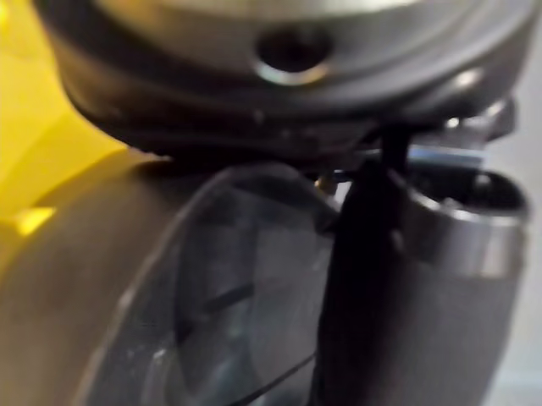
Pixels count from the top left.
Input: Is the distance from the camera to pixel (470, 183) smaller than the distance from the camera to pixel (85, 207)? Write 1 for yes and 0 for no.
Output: 1
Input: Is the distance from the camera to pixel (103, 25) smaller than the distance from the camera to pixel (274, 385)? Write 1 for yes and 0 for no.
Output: 1
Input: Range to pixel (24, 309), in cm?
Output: around 6.0 centimeters
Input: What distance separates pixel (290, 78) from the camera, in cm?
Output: around 4.7 centimeters
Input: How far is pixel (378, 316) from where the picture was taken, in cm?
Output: around 5.5 centimeters
